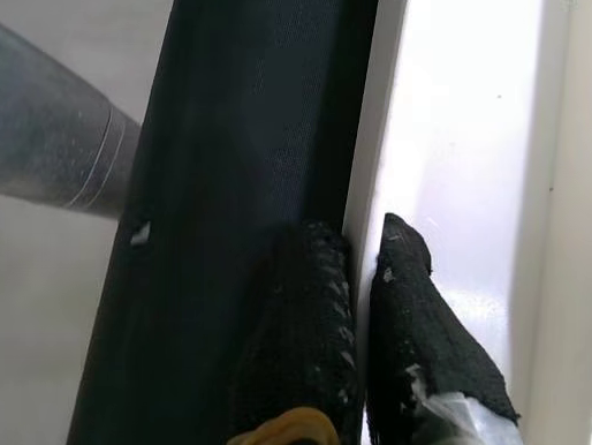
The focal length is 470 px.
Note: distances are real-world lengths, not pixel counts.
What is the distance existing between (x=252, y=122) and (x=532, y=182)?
0.296ft

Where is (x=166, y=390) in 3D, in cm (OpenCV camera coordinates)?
(-3.0, 3.9, 10.8)

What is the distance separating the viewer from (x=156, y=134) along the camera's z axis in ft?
0.38

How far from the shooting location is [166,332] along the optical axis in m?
0.11

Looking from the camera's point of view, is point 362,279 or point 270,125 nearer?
point 362,279

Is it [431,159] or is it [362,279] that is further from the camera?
[431,159]

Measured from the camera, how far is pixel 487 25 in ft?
0.46

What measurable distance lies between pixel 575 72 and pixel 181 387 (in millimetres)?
152

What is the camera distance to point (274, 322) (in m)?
0.06

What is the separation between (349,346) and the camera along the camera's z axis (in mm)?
62

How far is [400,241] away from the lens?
7.8cm

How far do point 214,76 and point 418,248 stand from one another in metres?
0.07

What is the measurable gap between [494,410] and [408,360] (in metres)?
0.01

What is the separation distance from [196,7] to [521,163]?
10.5cm

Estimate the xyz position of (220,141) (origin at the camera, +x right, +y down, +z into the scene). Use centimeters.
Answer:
(-1.8, -2.0, 11.2)

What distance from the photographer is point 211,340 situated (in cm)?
10.9

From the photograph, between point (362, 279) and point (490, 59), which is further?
point (490, 59)

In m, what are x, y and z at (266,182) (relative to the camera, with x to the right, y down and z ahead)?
(-0.007, -0.010, 0.112)

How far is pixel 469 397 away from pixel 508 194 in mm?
97

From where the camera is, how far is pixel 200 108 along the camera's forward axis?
11.3 cm

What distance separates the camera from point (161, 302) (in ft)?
0.36
